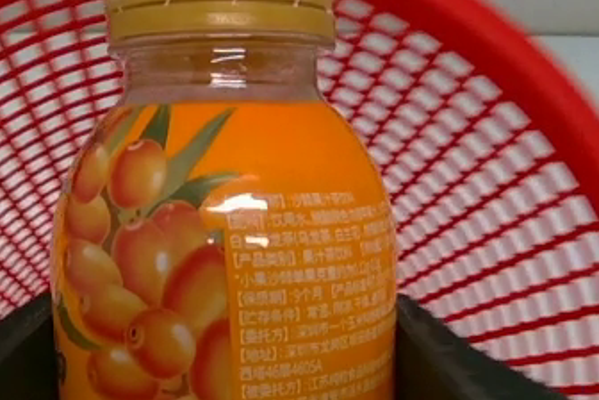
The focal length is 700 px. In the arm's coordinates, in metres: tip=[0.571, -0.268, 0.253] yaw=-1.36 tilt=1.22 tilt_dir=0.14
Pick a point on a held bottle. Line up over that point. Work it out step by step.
Held bottle: at (232, 204)
Where the gripper would land: (228, 307)
Offset right in the picture ~ -0.008 m
Offset up in the picture ~ 0.003 m
Picture right, in the arm's axes = (cos(yaw), sin(yaw)) = (cos(-1.36), sin(-1.36)) = (0.209, -0.978)
Picture up, in the arm's axes = (-sin(yaw), cos(yaw)) = (0.978, 0.209)
Move = offset right * picture right + offset up * picture up = -0.008 * (0.209, -0.978) + 0.003 * (0.978, 0.209) = (0.001, 0.008) m
Goal = tip + move = (0.571, -0.268) + (0.001, 0.008) = (0.572, -0.260) m
Distance to move = sqrt(0.001**2 + 0.008**2) = 0.008 m
Lined up already (within 0.02 m)? 0.008 < 0.02, so yes
